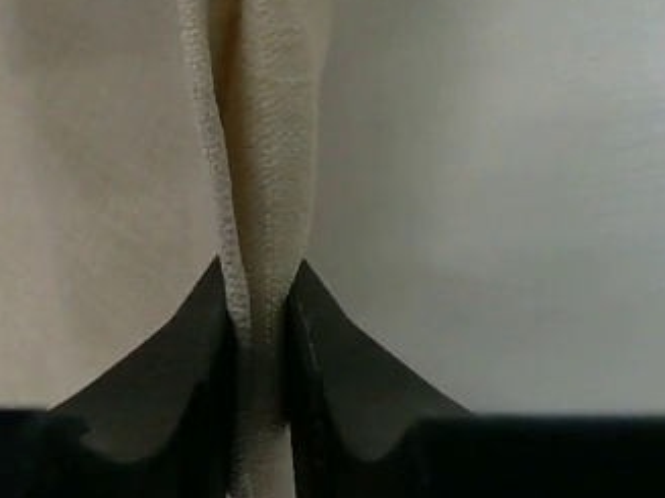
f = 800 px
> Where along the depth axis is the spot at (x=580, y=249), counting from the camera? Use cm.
~14.8 centimetres
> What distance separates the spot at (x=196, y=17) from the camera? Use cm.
~10.5 centimetres
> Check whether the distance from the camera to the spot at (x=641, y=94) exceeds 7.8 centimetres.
yes
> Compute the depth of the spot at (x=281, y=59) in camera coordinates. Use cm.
~11.1 centimetres
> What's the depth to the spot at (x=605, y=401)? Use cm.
~14.8 centimetres
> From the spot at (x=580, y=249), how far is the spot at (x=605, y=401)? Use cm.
~2.7 centimetres
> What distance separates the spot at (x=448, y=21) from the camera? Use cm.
~15.6 centimetres
